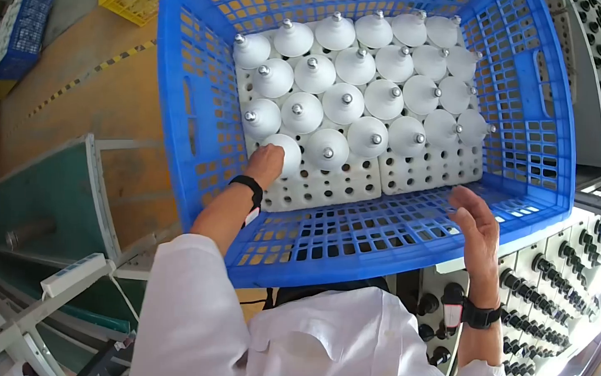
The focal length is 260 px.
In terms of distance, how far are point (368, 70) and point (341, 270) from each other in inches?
21.64

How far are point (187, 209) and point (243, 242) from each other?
0.212m

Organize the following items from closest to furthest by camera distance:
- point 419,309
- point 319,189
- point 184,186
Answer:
point 184,186, point 419,309, point 319,189

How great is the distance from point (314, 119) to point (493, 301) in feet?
1.989

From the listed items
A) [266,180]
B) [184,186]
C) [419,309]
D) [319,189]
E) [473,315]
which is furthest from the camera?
[319,189]

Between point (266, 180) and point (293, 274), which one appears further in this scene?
point (266, 180)

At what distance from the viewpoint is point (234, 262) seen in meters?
0.493

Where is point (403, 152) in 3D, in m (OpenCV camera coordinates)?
(0.302, -0.102, 0.706)

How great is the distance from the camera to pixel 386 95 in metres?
0.666

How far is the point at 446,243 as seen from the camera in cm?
39.5

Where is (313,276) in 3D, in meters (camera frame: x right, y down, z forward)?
(0.021, 0.145, 0.403)

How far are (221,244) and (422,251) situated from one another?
1.059ft

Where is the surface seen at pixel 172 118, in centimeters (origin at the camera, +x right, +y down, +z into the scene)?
(-21.2, -11.4, 37.8)

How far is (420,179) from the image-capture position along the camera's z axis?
730 mm

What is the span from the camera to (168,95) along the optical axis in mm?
366

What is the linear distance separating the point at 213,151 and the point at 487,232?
517mm

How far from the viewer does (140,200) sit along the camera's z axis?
1432 mm

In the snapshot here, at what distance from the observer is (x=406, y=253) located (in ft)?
1.298

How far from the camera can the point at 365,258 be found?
41.9cm

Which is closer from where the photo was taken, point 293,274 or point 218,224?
point 218,224

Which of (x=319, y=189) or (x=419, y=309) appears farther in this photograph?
(x=319, y=189)

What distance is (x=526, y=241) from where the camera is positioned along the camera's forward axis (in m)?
0.515

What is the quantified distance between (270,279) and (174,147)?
26.8 centimetres
